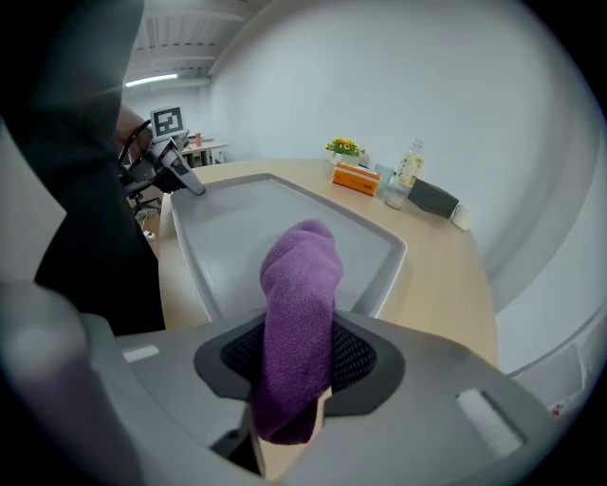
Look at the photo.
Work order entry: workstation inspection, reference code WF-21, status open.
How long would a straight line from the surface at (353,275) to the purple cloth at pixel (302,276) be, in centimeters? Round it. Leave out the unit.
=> 11
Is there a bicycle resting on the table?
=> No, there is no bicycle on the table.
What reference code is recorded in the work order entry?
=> The code is WF-21.
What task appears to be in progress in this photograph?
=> A gripper is holding a folded cloth over a tray on a table.
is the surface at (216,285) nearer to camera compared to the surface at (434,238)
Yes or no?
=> Yes
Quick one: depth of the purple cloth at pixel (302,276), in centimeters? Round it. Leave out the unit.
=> 9
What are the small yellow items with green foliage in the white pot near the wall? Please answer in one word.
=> Flowers
